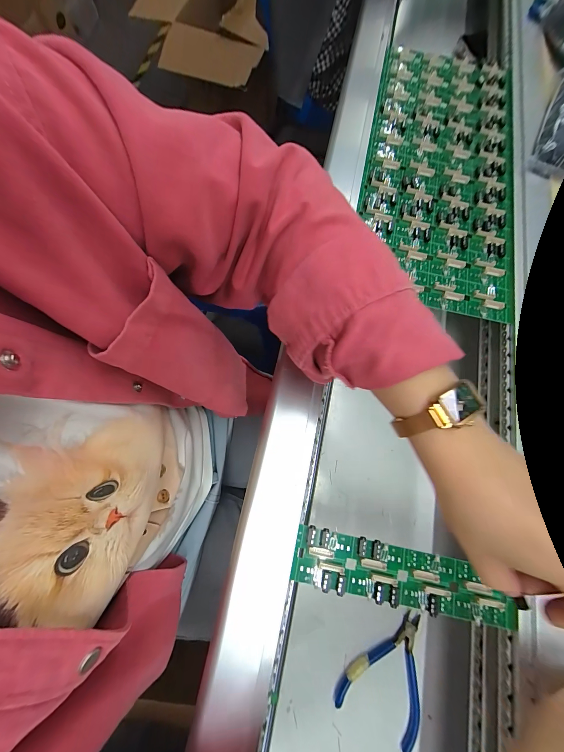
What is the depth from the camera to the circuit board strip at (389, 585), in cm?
23.3
